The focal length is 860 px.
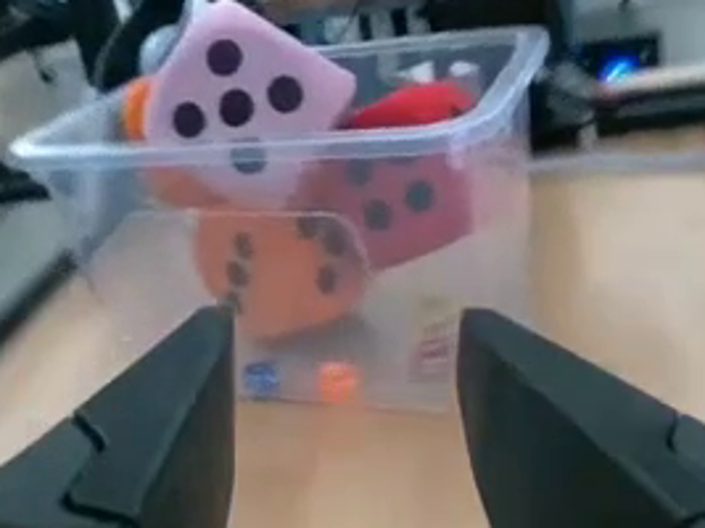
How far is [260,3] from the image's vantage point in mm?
1995

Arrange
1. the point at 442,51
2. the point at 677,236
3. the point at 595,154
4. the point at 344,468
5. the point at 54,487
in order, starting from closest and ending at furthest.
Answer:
the point at 54,487
the point at 344,468
the point at 442,51
the point at 677,236
the point at 595,154

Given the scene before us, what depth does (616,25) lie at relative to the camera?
2.621 meters

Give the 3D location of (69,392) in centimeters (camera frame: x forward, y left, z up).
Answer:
(50.2, 16.7, -7.5)

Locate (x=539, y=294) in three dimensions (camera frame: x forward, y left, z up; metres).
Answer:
(0.521, -0.109, -0.017)

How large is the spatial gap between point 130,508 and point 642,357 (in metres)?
0.415

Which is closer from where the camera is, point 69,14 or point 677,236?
point 677,236

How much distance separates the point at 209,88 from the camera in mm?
390

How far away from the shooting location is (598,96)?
2.527ft

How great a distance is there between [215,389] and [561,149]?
2.236ft

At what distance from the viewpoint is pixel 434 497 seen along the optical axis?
37.1 centimetres

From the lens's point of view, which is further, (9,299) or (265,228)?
(9,299)

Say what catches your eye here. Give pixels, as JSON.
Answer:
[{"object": "container", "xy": [495, 62]}]

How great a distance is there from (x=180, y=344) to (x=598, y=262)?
18.98 inches

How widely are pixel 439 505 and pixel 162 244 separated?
0.532 feet

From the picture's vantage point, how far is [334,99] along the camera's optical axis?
1.308 ft

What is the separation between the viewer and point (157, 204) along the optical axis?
1.208ft

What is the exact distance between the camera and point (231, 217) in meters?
0.362
